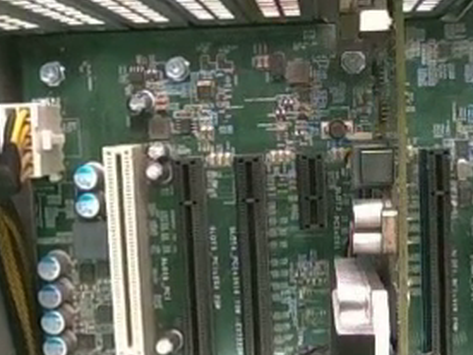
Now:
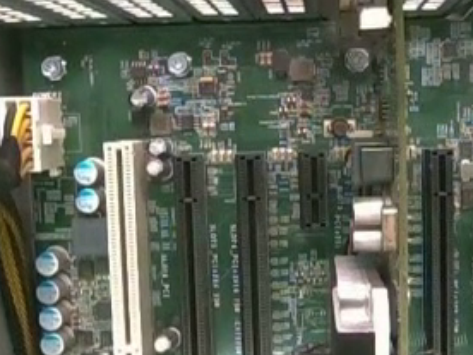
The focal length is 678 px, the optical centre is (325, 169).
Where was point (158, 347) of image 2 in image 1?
[160, 349]
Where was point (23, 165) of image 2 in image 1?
[23, 171]
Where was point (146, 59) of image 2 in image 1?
[144, 64]
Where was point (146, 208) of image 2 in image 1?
[146, 211]
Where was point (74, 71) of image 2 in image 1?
[72, 76]
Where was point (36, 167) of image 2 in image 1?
[37, 172]
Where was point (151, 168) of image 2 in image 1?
[150, 172]
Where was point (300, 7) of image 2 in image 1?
[296, 10]
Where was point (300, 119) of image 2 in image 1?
[298, 121]
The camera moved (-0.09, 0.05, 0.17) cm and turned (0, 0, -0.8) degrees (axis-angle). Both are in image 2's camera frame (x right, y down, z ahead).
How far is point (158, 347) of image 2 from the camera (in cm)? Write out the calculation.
Same point in image 1: (160, 349)
Lens distortion: small
Without the rotation = (160, 349) rotated by (0, 0, 0.8) degrees = (158, 347)
Disparity in x = 158 - 158 = 0 px, too small to triangulate
Depth ≈ 22.0 cm
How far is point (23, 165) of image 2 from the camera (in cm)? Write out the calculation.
Same point in image 1: (23, 171)
Lens distortion: small
Without the rotation = (23, 171) rotated by (0, 0, 0.8) degrees = (23, 167)
Disparity in y = 167 - 165 = 2 px, too small to triangulate
Depth ≈ 19.4 cm
